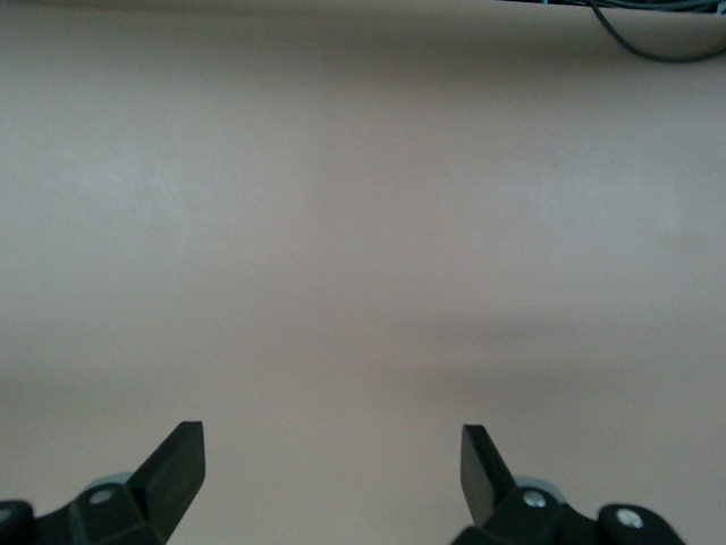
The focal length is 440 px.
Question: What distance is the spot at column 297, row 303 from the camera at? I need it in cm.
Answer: 57.3

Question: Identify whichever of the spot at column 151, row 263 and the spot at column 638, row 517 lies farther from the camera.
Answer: spot at column 151, row 263

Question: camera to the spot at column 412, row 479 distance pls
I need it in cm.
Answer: 60.3

